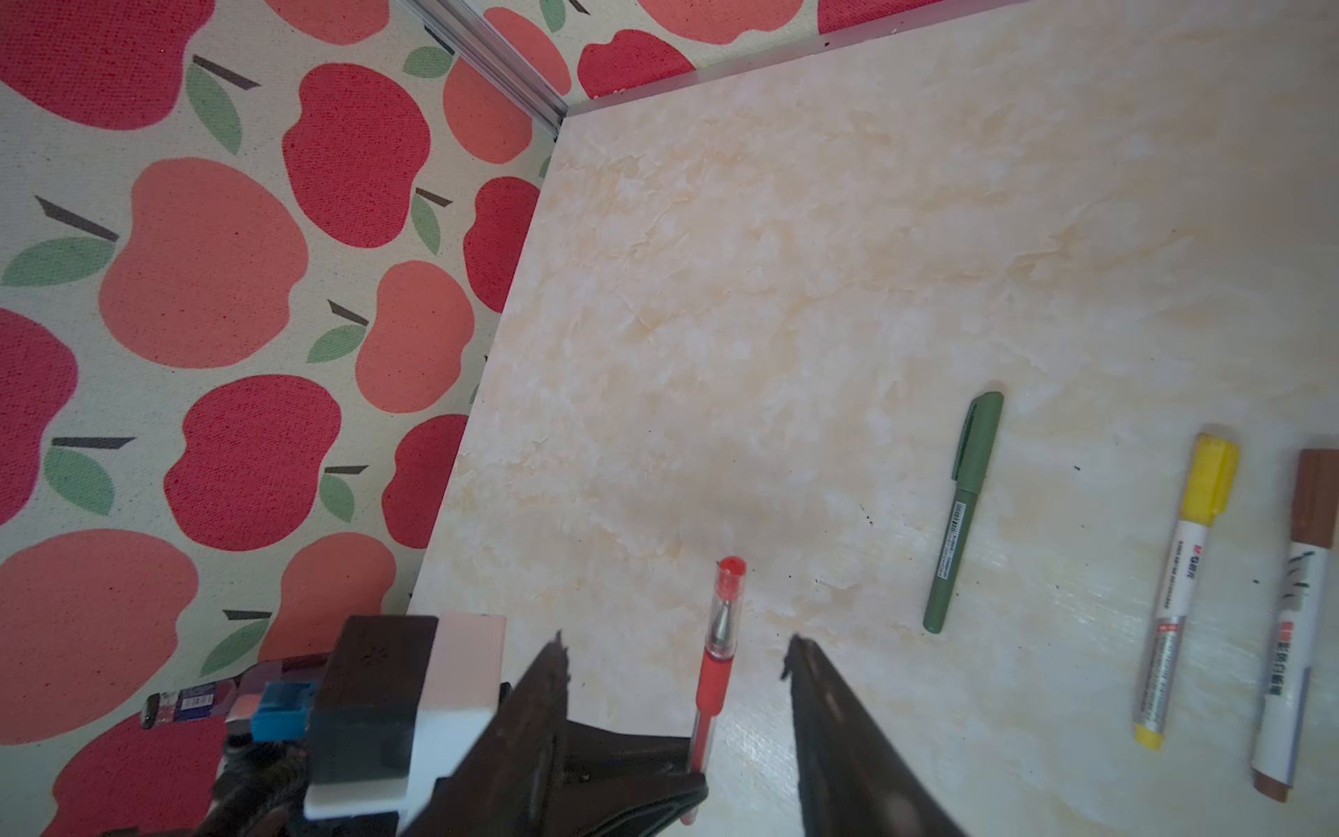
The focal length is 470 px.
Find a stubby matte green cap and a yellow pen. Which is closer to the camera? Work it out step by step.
Stubby matte green cap: at (987, 405), depth ≈ 27.9 cm
Yellow pen: at (1215, 451), depth ≈ 22.3 cm
Comparison: 22.3 < 27.9
Answer: yellow pen
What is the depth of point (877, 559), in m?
0.31
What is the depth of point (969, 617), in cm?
27.2
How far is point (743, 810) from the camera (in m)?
0.32
